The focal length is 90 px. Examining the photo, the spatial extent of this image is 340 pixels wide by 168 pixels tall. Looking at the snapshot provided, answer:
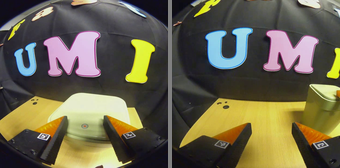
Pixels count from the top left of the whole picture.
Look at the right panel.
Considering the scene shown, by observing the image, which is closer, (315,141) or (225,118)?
(315,141)

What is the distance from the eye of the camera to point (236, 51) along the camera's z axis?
1.576 ft

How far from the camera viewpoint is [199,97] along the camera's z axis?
25.81 inches

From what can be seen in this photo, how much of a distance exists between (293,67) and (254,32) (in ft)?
1.15

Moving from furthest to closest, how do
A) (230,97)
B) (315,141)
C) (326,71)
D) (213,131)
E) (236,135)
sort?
(230,97) → (326,71) → (213,131) → (236,135) → (315,141)

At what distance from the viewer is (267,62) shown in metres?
0.51

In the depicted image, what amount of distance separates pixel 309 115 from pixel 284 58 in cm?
39.3

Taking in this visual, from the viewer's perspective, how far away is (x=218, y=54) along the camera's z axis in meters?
0.50

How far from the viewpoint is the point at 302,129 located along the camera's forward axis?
0.11 meters

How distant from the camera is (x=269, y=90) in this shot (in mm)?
613

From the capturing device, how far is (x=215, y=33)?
0.43 m

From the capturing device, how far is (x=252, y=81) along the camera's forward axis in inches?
23.11

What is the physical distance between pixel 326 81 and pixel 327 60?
0.636ft

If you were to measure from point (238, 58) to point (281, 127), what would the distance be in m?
0.52

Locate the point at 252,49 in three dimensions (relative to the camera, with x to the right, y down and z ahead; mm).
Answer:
(-26, -228, 482)

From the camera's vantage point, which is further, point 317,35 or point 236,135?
point 317,35

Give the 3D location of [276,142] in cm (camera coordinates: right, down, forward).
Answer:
(8.6, 32.0, 32.6)
